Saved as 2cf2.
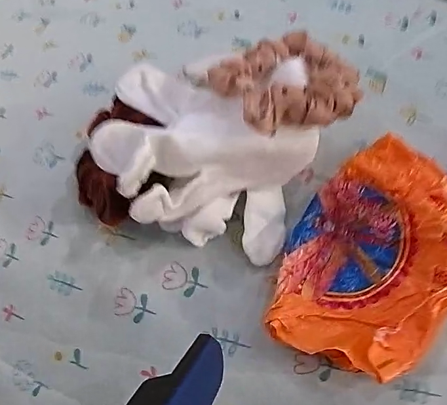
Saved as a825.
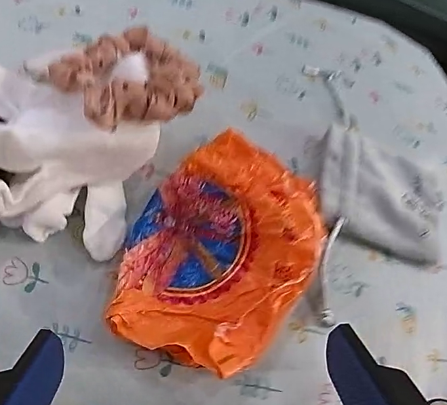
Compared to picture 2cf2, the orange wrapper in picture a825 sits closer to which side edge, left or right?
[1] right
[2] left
[2] left
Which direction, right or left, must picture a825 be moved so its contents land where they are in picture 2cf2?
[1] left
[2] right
[2] right
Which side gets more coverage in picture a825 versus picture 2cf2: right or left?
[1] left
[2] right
[2] right
